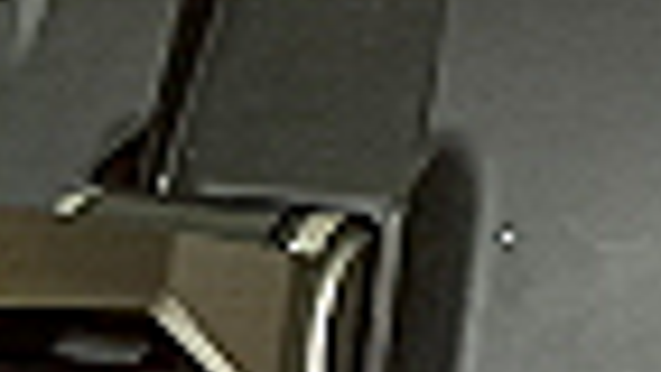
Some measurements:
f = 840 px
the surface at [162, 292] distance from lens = 31 centimetres
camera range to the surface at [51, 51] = 61 centimetres
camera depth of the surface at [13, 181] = 58 centimetres
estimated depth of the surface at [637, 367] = 40 centimetres
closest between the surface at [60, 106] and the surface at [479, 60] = The surface at [479, 60]
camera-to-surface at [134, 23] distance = 58 centimetres
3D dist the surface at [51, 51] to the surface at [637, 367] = 44 centimetres
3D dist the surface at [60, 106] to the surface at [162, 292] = 32 centimetres
